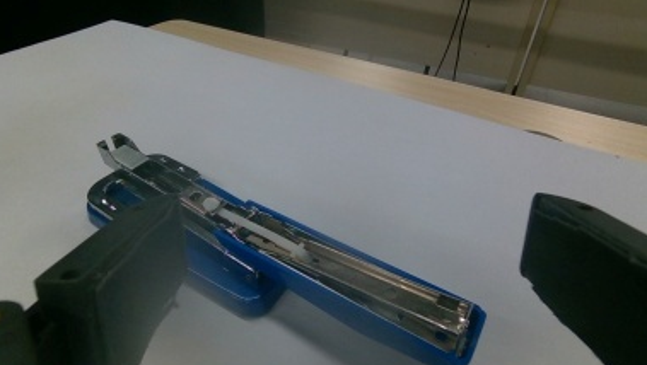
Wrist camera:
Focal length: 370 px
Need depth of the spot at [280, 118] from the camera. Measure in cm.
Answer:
30.1 cm
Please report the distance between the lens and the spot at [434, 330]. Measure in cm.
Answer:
12.3 cm
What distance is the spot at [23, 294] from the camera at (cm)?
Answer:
17.7 cm
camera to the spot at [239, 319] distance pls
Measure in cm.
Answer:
16.6 cm
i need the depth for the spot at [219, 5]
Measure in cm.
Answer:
106.7 cm
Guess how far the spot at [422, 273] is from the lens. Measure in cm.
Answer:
18.5 cm
